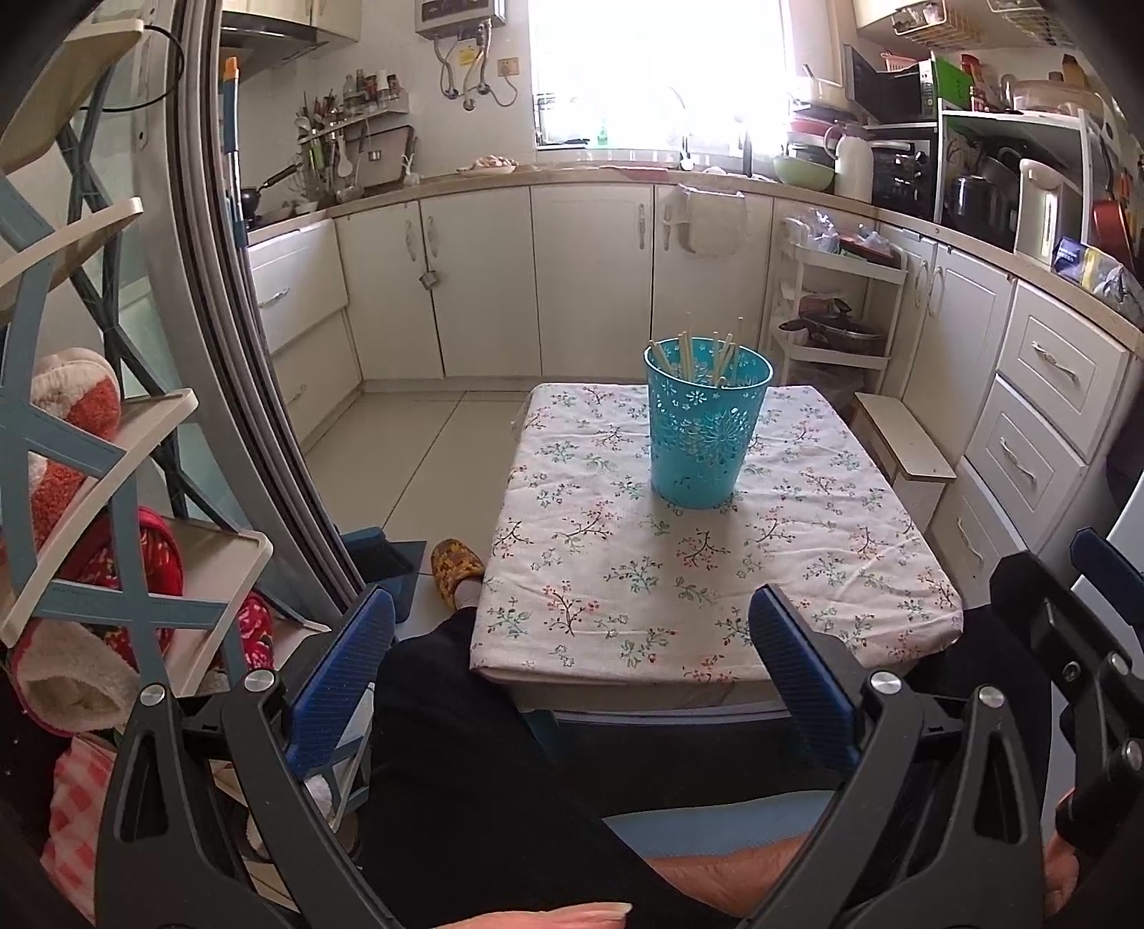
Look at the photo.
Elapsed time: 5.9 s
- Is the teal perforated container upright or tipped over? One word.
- Upright
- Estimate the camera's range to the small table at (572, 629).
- I'd say 0.359 m.
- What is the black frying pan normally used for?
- Cooking food
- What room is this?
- A kitchen
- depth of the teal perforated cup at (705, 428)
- Approximately 0.410 m.
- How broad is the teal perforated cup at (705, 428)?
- The teal perforated cup at (705, 428): about 0.114 m.
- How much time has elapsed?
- 5.9 seconds
